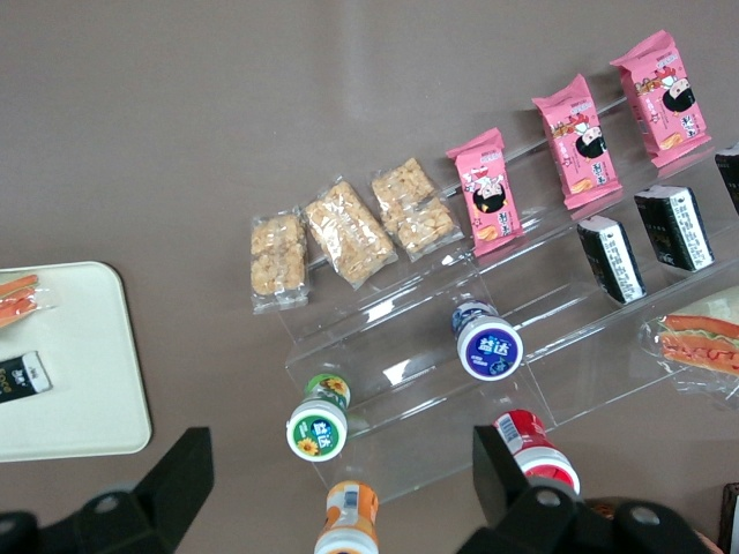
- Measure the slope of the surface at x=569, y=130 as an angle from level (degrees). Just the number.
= 3
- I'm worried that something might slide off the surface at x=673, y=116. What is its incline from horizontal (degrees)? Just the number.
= 1
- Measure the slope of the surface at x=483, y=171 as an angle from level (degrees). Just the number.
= 0
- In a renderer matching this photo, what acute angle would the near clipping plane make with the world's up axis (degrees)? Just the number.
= 79
